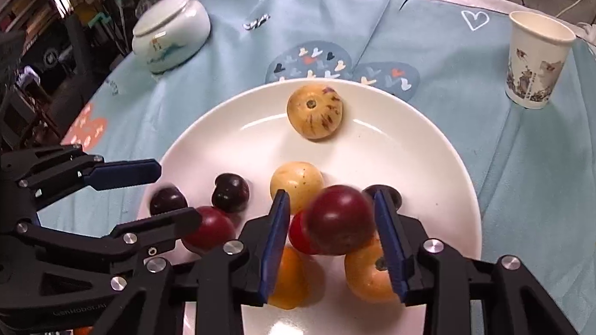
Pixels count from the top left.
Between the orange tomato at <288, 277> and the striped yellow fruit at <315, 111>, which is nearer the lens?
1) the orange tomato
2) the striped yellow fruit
1) the orange tomato
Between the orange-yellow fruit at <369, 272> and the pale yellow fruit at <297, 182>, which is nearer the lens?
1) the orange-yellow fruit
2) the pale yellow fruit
1) the orange-yellow fruit
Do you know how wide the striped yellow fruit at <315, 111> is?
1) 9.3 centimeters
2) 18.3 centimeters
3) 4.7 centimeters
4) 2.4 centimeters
3) 4.7 centimeters
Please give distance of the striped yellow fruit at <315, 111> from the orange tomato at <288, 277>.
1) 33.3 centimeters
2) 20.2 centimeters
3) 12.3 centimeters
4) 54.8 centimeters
3) 12.3 centimeters
